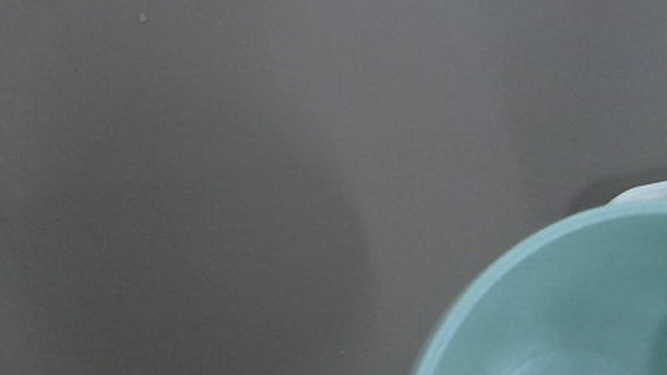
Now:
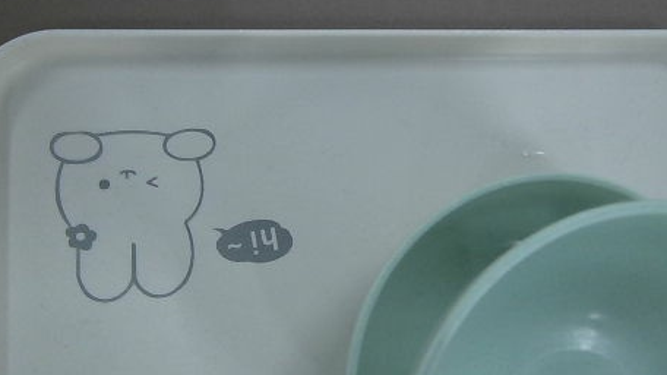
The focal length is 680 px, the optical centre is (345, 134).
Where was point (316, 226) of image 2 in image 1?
out of view
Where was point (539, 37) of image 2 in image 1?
out of view
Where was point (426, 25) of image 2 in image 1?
out of view
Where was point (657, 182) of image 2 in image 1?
out of view
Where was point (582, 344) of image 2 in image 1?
out of view
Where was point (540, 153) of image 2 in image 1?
out of view
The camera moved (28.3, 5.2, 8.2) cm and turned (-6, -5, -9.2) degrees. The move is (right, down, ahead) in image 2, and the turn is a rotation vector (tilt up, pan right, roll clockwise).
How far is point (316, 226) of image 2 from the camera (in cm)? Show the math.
Same point in image 1: out of view, so can't triangulate
Depth by eye ≈ 26.2 cm
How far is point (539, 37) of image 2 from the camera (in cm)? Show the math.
Same point in image 1: out of view, so can't triangulate
Depth by eye ≈ 27.8 cm
